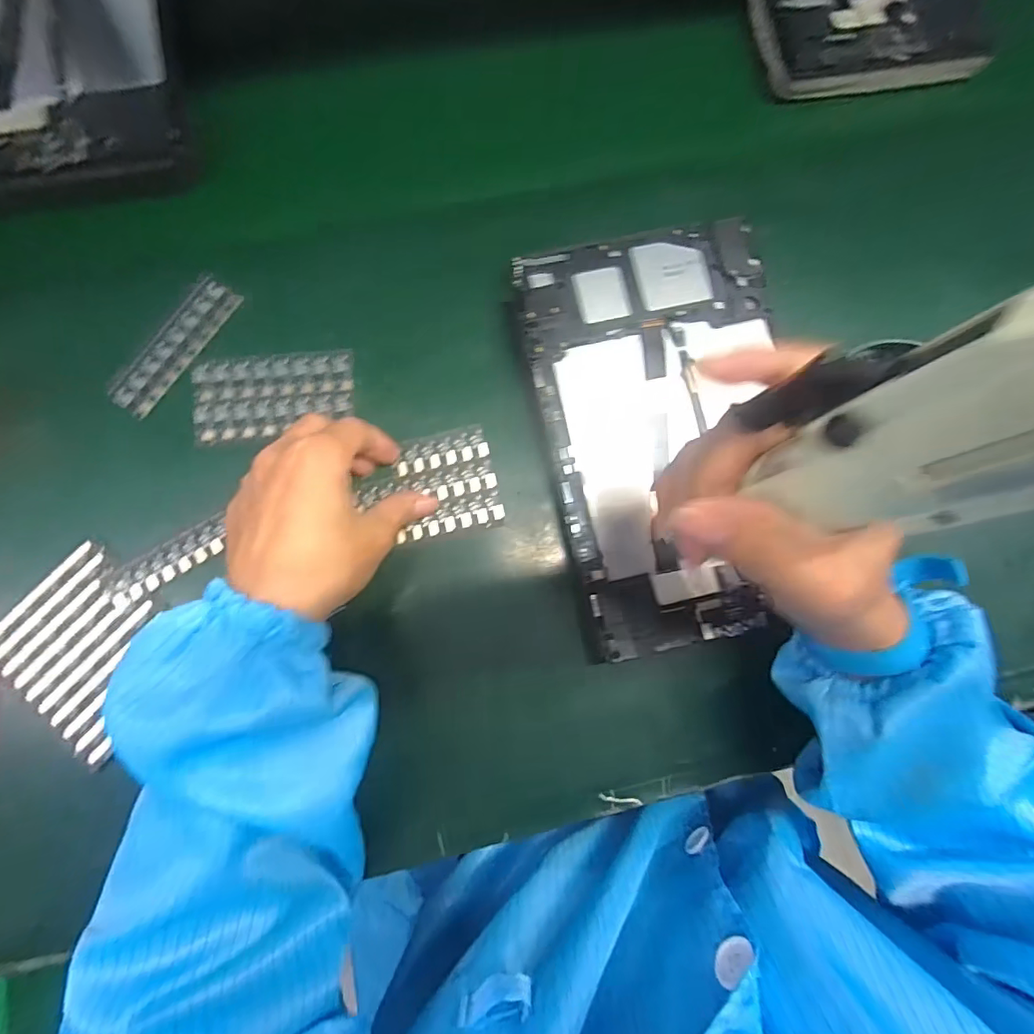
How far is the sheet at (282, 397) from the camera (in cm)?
32.6
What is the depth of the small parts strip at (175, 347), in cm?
32.6
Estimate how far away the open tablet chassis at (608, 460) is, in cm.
30.7
